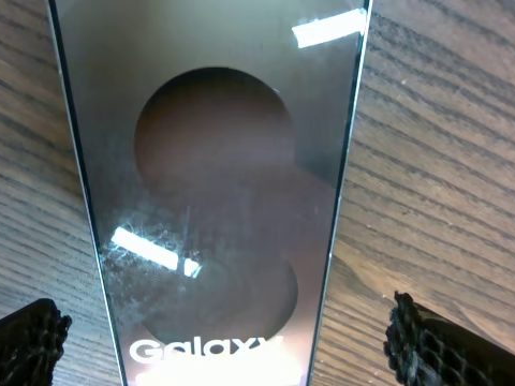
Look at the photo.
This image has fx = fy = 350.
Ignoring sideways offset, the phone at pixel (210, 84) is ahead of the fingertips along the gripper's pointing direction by 3 centimetres.
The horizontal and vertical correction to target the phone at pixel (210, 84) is 0 centimetres left and 6 centimetres up.
